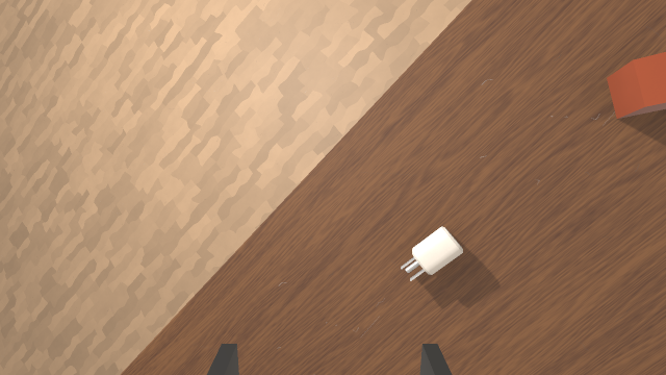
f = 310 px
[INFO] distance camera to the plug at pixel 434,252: 263 mm
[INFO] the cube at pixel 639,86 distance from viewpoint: 222 mm
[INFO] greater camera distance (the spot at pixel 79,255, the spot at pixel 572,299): the spot at pixel 79,255
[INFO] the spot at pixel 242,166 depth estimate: 1149 mm
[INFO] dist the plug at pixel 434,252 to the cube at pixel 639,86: 187 mm
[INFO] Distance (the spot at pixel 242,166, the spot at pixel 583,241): 1048 mm
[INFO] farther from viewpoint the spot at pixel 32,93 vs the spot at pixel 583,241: the spot at pixel 32,93
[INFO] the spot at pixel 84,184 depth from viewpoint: 1388 mm
